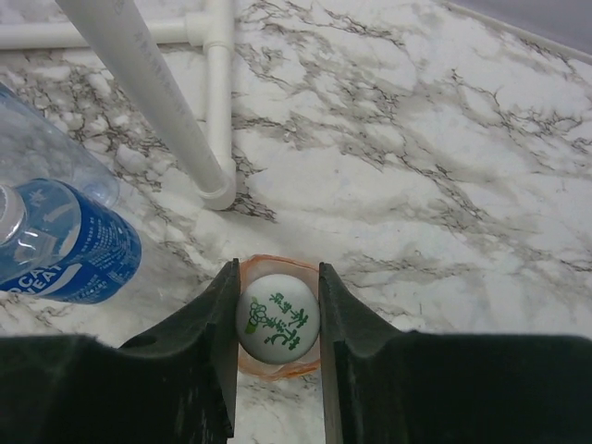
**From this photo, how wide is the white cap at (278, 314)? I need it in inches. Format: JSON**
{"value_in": 1.1}

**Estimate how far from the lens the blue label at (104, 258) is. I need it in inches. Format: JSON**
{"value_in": 8.4}

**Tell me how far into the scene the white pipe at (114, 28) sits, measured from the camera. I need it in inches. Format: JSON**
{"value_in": 5.5}

